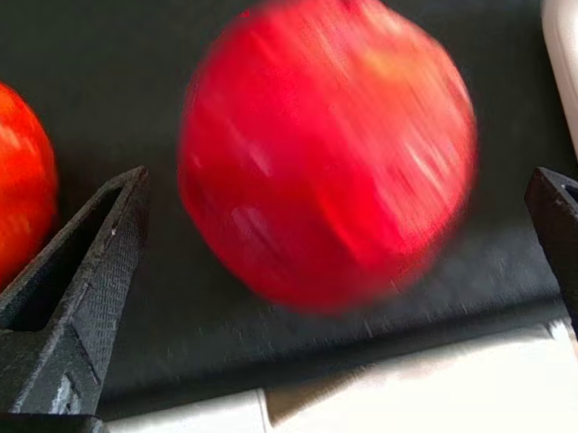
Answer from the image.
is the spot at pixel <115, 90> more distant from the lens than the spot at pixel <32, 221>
Yes
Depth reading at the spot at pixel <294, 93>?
Around 4 in.
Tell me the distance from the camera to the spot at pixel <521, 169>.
About 7 in.
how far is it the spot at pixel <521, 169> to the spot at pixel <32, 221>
Best guess: 7 in.
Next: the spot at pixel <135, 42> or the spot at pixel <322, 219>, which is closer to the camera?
The nearer one is the spot at pixel <322, 219>.
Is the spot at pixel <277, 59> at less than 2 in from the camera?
No
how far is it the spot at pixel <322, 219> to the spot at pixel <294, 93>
It comes to 1 in.
